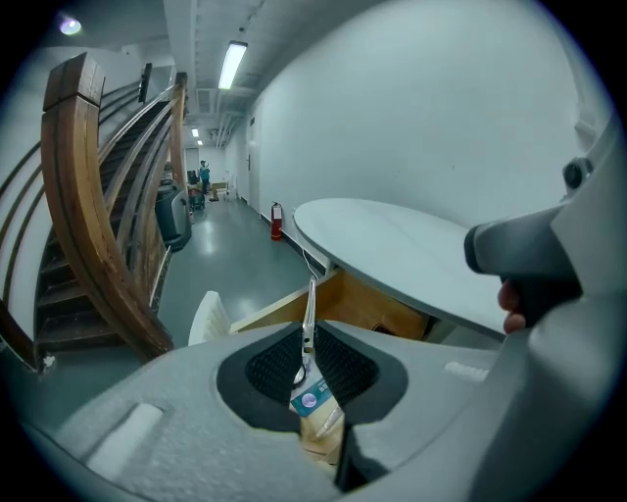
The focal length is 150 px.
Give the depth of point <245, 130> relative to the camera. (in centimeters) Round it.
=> Around 259 cm.
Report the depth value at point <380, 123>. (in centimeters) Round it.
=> Estimated at 59 cm.
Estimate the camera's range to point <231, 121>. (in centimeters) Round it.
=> 290 cm.
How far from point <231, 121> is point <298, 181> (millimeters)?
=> The distance is about 3784 mm.
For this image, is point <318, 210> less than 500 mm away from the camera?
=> Yes
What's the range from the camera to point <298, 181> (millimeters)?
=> Looks like 1329 mm.
